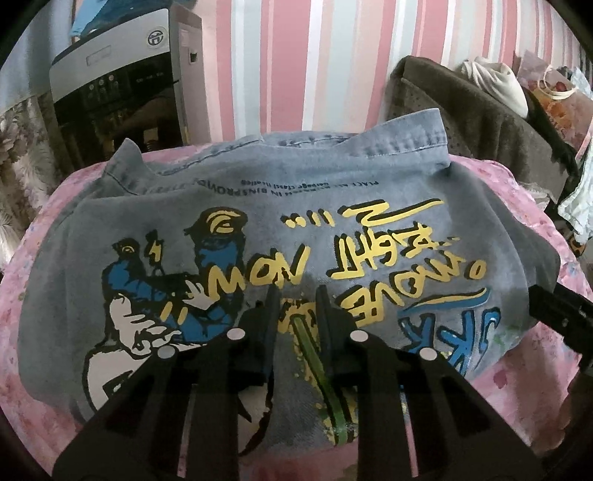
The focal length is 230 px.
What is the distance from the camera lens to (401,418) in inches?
1.55

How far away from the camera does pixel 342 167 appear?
0.596 ft

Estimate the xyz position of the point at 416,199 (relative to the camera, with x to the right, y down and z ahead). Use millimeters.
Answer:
(98, -31, 167)

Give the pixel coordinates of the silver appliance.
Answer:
(112, 63)

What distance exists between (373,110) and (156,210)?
0.819 meters

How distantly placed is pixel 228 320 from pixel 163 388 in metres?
0.060

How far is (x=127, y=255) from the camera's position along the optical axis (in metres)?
0.108

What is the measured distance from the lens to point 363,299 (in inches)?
4.82

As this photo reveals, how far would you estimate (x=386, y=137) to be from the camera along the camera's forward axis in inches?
7.56

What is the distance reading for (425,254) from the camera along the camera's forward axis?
0.454 ft

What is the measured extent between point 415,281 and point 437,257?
2.9 centimetres

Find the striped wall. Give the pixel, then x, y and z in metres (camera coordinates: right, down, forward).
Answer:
(297, 56), at (0.004, -0.559, 0.545)

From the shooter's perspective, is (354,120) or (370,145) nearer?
(370,145)

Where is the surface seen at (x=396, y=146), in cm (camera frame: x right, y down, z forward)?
(9.4, -8.6, 18.9)

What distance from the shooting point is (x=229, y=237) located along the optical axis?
0.439 feet

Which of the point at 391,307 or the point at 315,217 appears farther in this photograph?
the point at 315,217

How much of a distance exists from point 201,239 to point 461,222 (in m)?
0.190

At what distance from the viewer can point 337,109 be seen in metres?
0.699

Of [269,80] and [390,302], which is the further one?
[269,80]
